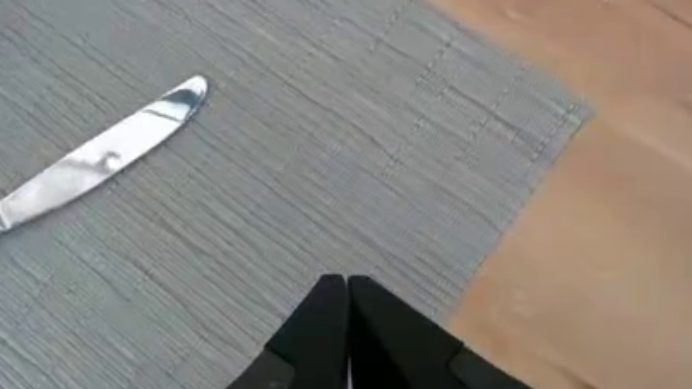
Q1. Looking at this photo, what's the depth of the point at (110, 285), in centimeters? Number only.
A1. 22.4

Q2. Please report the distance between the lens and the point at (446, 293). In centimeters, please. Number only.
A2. 21.9

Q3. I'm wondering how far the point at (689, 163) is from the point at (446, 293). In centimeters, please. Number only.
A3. 10.5

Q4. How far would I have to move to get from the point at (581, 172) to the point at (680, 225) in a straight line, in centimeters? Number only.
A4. 4.1

